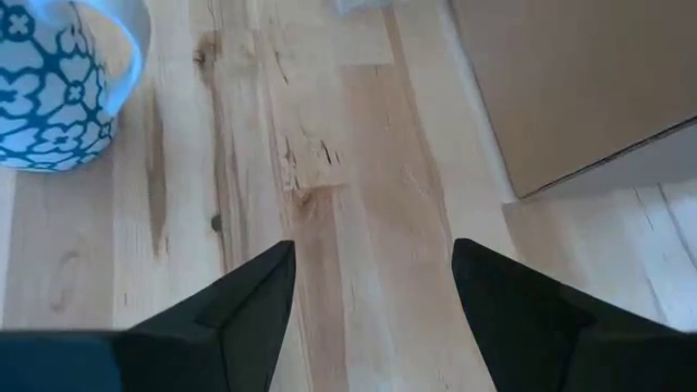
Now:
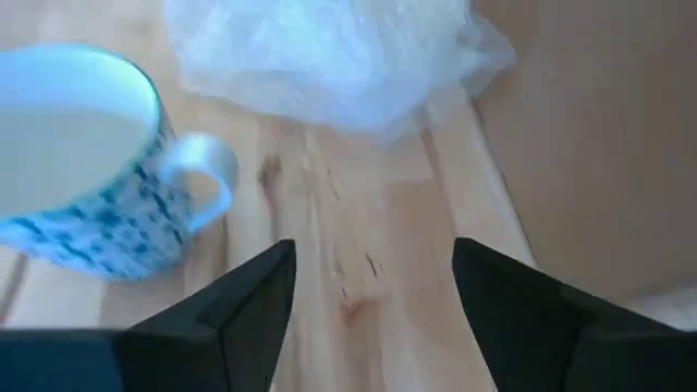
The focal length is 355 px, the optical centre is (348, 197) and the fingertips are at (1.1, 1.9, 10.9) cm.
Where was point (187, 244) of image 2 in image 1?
[111, 132]
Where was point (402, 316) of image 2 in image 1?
[359, 205]
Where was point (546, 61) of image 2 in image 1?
out of view
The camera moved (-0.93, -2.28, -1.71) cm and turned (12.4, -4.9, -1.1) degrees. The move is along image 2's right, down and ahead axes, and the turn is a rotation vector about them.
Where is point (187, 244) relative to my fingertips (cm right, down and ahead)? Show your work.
Same point in image 1: (111, 132)
Lens distortion: small
Without the rotation = (111, 132) rotated by (-12.4, 4.9, 1.1) degrees = (157, 207)
Parallax in y = 207 - 244 = -37 px
Pixels from centre = 207 - 197 = 10 px
Depth = (focal length * move down - pixels from centre * move ahead) / parallax = (355 * (-2.28) - 10 * (-1.71)) / (-37) = (-809.4 - (-17.1)) / (-37) = -792.3 / (-37) = 21.4 cm
Right of the camera = (x - centre x) * depth / focal length = (187 - 348) * 21.4 / 355 = -9.7 cm
Down from the camera = (y - centre y) * depth / focal length = (244 - 197) * 21.4 / 355 = 2.8 cm
Offset = (right, down, depth) - fingertips = (-9.7, 2.8, 21.4) - (1.1, 1.9, 10.9) = (-10.8, 0.9, 10.5) cm
Is that point where the fingertips would close? no
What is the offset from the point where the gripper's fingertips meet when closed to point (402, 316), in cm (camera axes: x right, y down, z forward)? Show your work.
Same point in image 1: (359, 205)
Lens distortion: small
Without the rotation = (359, 205) rotated by (-12.4, 4.9, 1.1) degrees = (390, 284)
Parallax in y = 284 - 316 = -32 px
Pixels from centre = 284 - 197 = 87 px
Depth = (focal length * move down - pixels from centre * move ahead) / parallax = (355 * (-2.28) - 87 * (-1.71)) / (-32) = (-809.4 - (-148.77)) / (-32) = -660.63 / (-32) = 20.6 cm
Right of the camera = (x - centre x) * depth / focal length = (402 - 348) * 20.6 / 355 = 3.1 cm
Down from the camera = (y - centre y) * depth / focal length = (316 - 197) * 20.6 / 355 = 6.9 cm
Offset = (right, down, depth) - fingertips = (3.1, 6.9, 20.6) - (1.1, 1.9, 10.9) = (2.0, 5.0, 9.7) cm
Is that point where the fingertips would close? no
